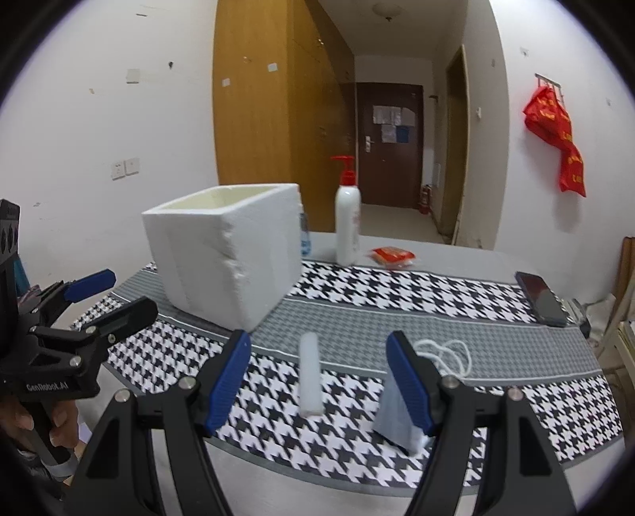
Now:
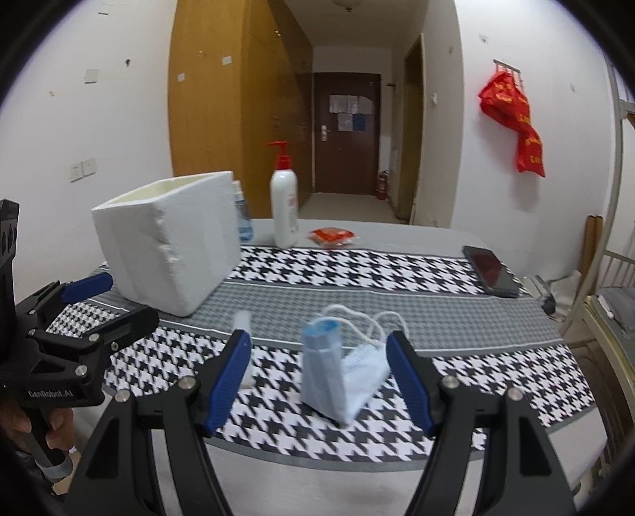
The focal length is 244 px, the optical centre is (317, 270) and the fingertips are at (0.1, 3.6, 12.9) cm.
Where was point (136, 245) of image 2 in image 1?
[197, 257]
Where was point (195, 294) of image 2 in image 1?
[257, 311]
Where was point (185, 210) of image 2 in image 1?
[254, 224]
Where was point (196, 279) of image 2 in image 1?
[259, 296]
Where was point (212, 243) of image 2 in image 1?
[277, 259]
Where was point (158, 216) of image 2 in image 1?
[226, 229]
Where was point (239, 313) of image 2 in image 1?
[305, 335]
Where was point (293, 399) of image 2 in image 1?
[364, 427]
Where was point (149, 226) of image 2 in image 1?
[215, 238]
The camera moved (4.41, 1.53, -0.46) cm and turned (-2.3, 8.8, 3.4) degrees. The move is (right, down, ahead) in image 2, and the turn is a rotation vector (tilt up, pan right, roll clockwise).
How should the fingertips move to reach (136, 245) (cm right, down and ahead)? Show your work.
In image 1: (197, 257)
Lens distortion: too large to triangulate
Depth by eye ≈ 24.1 cm
Right of the camera ≈ -22.6 cm
Down from the camera ≈ -3.1 cm
Offset = (right, down, depth) - fingertips = (-22.6, -3.1, 24.1) - (0.1, 3.6, 12.9) = (-22.7, -6.7, 11.2) cm
If I closed now, would that point be between the fingertips? no
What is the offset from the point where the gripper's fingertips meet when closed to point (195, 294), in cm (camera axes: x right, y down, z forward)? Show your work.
In image 1: (257, 311)
Lens distortion: too large to triangulate
Depth by eye ≈ 29.8 cm
Right of the camera ≈ -16.6 cm
Down from the camera ≈ 3.3 cm
Offset = (right, down, depth) - fingertips = (-16.6, 3.3, 29.8) - (0.1, 3.6, 12.9) = (-16.7, -0.3, 16.9) cm
If I closed now, would that point be between the fingertips? no
